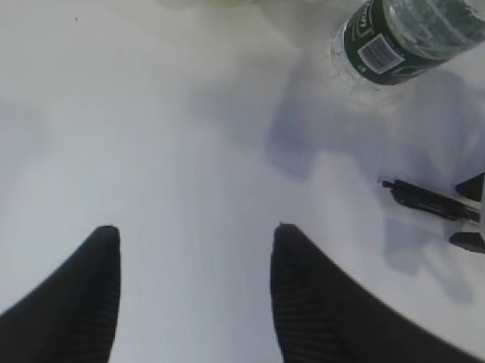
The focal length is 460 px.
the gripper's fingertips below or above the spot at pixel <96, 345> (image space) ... above
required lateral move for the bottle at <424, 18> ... right
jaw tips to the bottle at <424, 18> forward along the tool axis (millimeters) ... 144
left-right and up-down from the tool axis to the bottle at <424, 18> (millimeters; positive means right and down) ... 119, -45
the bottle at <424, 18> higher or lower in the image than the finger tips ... higher
